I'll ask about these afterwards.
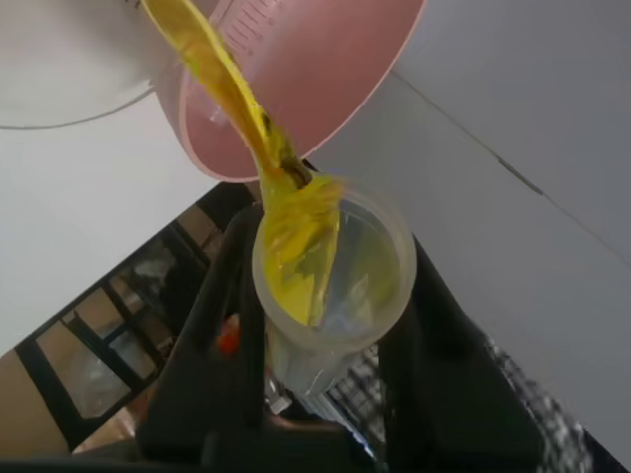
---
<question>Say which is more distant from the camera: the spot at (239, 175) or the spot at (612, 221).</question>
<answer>The spot at (612, 221) is the more distant one.</answer>
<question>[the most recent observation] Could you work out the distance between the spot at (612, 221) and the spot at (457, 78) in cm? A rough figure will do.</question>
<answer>About 15 cm.</answer>
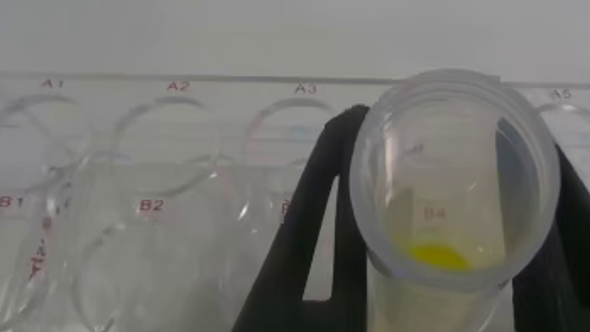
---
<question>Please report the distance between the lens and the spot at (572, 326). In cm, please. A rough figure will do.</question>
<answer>About 7 cm.</answer>
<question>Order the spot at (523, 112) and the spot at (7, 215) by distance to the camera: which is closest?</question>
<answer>That's the spot at (523, 112).</answer>
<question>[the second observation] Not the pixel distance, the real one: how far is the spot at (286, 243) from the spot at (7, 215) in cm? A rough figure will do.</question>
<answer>I'd say 19 cm.</answer>
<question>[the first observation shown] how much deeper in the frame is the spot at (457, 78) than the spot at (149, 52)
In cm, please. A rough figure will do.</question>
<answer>Around 14 cm deeper.</answer>
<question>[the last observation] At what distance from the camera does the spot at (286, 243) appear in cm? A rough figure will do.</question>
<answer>9 cm from the camera.</answer>
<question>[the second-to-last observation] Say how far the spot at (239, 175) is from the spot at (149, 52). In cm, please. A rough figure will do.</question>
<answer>My estimate is 8 cm.</answer>
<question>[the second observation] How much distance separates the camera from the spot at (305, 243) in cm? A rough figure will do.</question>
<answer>It's roughly 9 cm from the lens.</answer>
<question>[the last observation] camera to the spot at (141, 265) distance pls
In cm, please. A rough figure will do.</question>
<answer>It's 22 cm away.</answer>
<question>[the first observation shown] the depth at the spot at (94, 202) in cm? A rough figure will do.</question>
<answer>I'd estimate 26 cm.</answer>
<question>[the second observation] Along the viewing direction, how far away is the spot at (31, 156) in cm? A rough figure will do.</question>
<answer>The depth is 25 cm.</answer>
